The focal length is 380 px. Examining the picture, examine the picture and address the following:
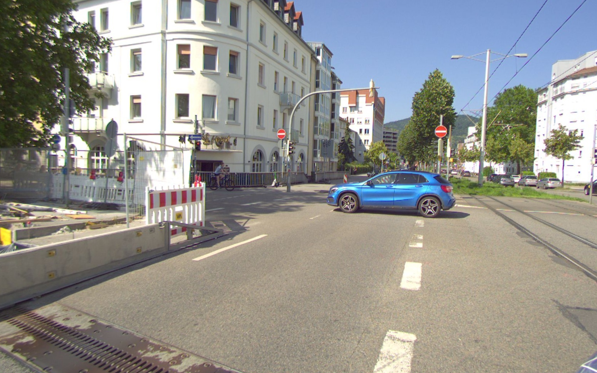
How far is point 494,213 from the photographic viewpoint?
45.7 ft

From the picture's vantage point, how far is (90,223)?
897cm

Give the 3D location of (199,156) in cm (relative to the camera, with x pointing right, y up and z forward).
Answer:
(-726, 211, 2752)

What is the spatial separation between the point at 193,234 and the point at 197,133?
1543 cm

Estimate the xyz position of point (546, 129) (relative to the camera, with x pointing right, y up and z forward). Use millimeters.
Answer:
(46791, 10357, 73100)

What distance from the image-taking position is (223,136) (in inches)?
1065

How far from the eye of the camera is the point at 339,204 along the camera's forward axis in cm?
1361

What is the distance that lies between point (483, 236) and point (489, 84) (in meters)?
31.1

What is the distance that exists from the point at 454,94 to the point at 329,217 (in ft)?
87.8

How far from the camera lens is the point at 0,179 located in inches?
555

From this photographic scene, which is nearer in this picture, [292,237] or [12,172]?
[292,237]

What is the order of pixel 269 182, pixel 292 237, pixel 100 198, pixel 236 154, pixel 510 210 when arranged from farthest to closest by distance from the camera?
pixel 236 154
pixel 269 182
pixel 510 210
pixel 100 198
pixel 292 237

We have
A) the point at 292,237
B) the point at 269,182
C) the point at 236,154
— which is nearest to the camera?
the point at 292,237

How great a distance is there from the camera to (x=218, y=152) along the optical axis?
2806cm

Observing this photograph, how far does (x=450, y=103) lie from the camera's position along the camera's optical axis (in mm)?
32698

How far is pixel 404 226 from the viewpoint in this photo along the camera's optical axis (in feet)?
33.0

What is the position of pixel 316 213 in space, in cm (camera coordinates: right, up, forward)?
(59, -86, 1259)

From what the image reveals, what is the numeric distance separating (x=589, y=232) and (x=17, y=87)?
17.6 m

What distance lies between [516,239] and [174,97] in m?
24.4

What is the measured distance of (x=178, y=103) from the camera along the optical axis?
94.2ft

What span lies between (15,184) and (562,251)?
17.3m
